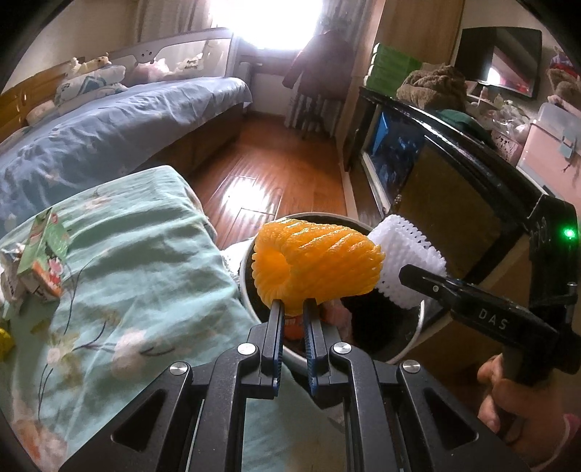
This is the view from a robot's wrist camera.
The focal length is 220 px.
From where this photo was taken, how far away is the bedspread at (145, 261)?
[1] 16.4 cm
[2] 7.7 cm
1
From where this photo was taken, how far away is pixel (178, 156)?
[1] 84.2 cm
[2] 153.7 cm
1
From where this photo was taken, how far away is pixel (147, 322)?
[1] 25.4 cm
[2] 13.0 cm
2
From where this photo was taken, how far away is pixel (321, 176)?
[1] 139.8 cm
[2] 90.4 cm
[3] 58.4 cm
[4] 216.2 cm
1
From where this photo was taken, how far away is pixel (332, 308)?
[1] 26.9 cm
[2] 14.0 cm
1
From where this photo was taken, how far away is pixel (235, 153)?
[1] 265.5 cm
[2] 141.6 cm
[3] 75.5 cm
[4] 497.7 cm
2
